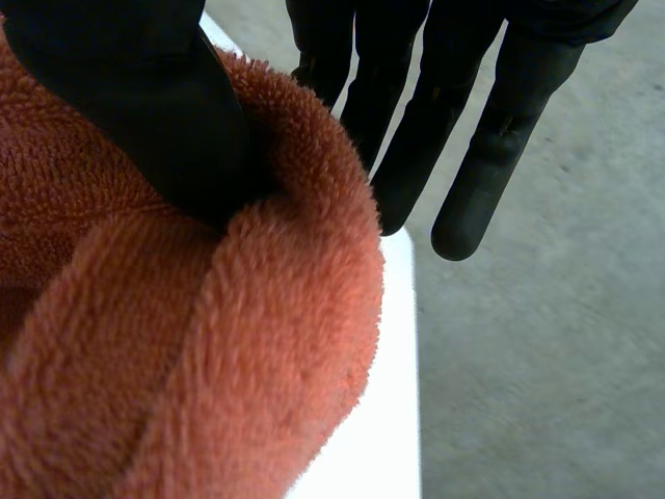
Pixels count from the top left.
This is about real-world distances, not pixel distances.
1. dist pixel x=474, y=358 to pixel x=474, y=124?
18.1 inches.
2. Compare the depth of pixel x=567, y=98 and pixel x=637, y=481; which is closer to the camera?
Pixel x=567, y=98.
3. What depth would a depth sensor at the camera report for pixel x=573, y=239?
25.7 inches.
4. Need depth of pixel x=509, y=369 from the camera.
31.8 inches.
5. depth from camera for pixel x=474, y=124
23.4 inches.
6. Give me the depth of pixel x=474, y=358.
31.8 inches.
